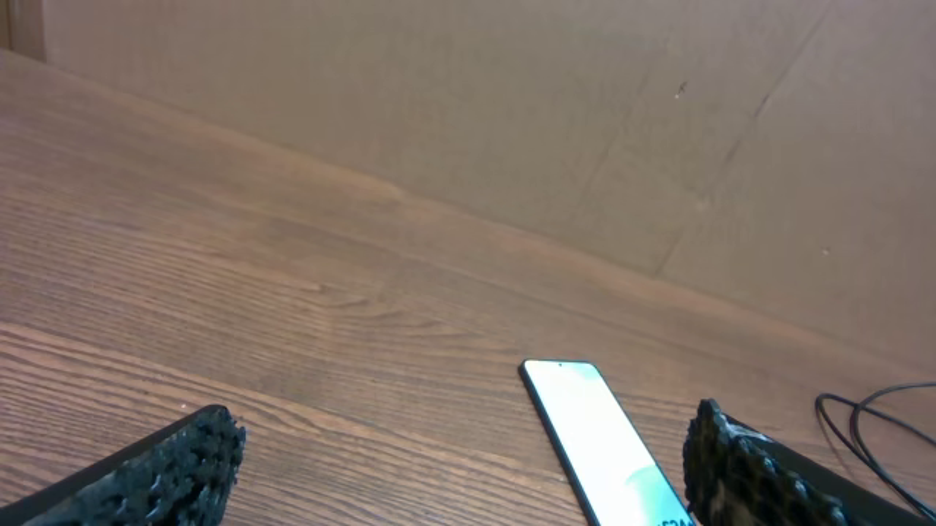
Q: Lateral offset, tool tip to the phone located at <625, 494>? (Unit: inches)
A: 4.0 to the right
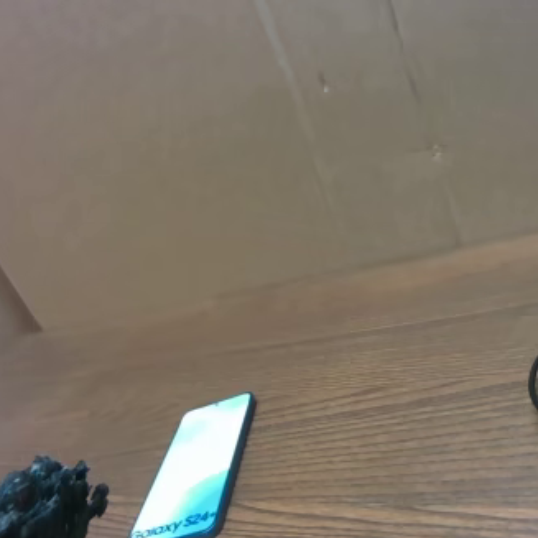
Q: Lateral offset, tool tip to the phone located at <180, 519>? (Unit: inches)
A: 4.8 to the left
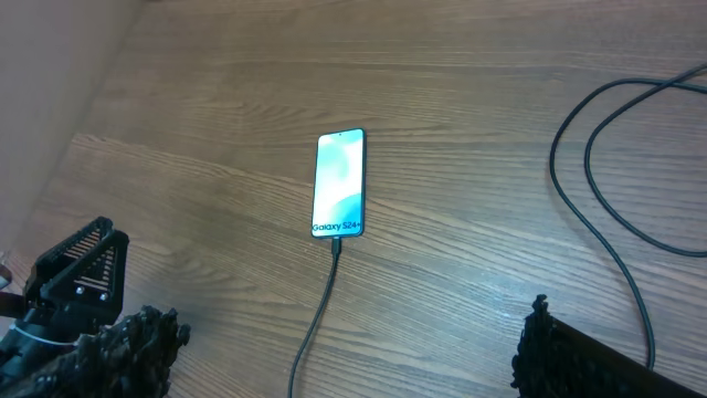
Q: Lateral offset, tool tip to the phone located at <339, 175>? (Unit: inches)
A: 0.7 to the left
